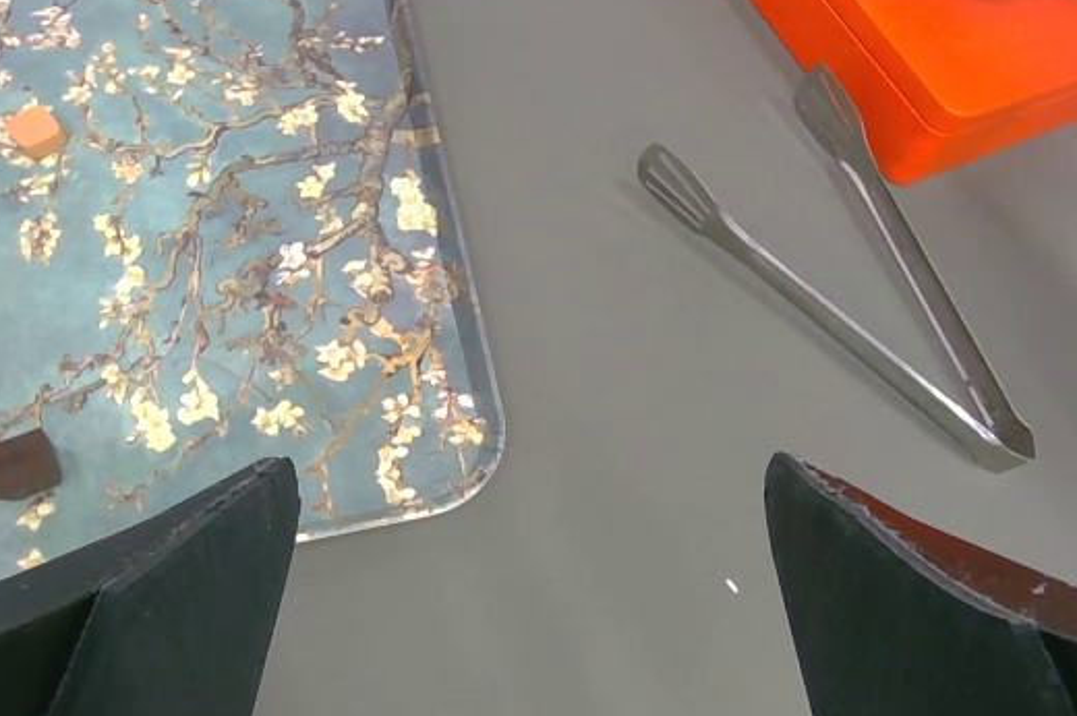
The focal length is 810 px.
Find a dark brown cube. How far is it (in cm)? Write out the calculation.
Pixel: (23, 462)
Opposite edges: (11, 437), (31, 496)
Apparent size = √((31 - 11)² + (496 - 437)²) = 62 px
Actual size ≈ 2.9 cm
Depth = focal length × actual size / apparent size = 810 × 2.9 / 62 = 37.9 cm
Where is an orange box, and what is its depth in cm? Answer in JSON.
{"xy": [962, 54], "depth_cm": 48.4}
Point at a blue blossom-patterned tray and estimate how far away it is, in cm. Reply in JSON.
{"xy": [220, 286], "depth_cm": 43.0}
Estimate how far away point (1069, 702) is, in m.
0.064
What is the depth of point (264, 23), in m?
0.509
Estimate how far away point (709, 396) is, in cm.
44.5
